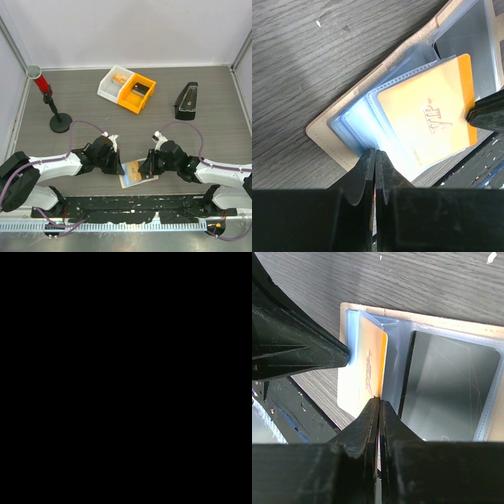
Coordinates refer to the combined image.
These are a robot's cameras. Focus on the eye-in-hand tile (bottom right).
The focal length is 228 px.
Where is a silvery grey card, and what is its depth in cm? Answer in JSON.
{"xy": [450, 386], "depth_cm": 14.1}
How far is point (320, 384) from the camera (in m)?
0.256
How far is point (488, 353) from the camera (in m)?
0.125
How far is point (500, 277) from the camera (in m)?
0.117
